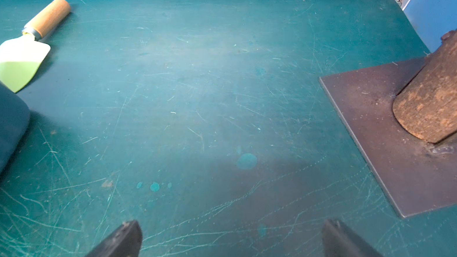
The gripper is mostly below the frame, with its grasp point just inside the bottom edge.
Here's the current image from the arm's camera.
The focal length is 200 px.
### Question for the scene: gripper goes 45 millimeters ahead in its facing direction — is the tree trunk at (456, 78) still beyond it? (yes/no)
yes

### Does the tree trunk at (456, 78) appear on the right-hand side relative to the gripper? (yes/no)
yes

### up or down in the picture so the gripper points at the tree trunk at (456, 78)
up

